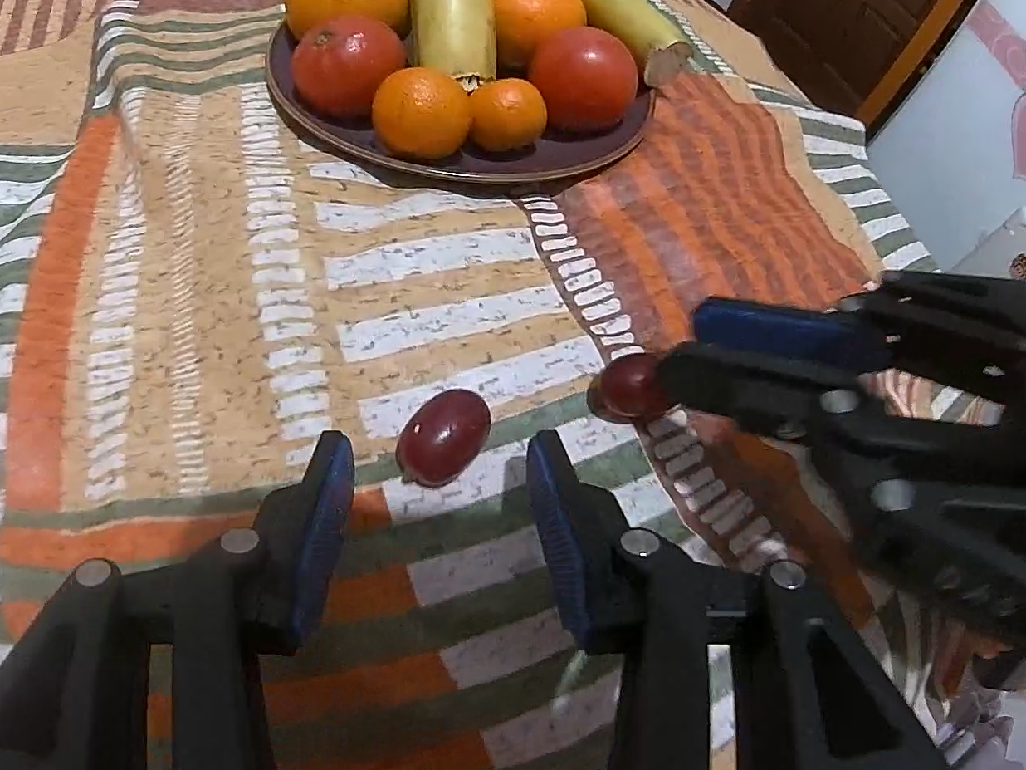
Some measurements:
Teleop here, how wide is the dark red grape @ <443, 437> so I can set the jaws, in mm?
~19 millimeters
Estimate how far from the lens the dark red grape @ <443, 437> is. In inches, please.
~5.0 inches
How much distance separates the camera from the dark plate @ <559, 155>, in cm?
~20.6 centimeters
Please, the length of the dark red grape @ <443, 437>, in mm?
~28 millimeters
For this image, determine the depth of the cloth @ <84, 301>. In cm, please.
~14.8 centimeters
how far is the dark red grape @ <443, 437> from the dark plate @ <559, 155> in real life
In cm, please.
~13.5 centimeters
